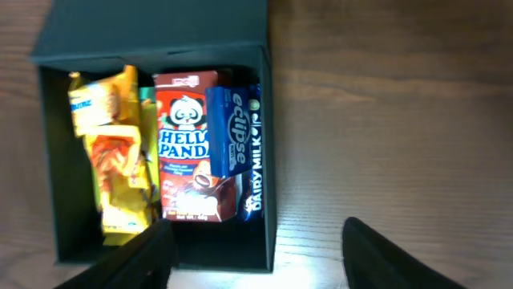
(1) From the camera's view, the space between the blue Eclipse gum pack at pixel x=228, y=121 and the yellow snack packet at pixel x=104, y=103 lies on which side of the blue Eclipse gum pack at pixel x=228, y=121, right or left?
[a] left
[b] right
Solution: a
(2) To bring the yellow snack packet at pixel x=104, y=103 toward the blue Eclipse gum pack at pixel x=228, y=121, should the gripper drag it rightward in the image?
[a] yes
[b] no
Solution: a
